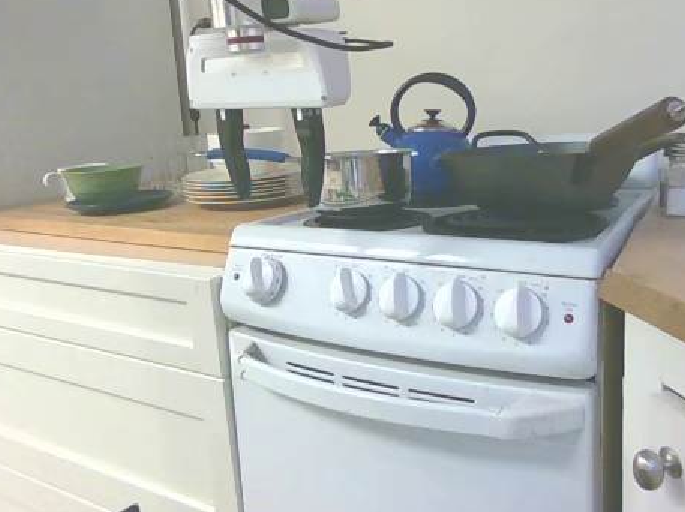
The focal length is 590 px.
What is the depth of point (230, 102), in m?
0.615
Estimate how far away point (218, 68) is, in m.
0.617
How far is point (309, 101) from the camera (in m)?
0.560
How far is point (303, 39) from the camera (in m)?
0.540
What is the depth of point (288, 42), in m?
0.556
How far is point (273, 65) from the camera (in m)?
0.574
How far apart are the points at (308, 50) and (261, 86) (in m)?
0.074
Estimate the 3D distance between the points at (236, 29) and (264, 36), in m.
0.037
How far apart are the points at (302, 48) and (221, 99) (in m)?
0.126
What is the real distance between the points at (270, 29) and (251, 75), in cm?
6.0
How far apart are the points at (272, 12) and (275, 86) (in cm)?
7.1
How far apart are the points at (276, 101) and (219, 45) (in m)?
0.091
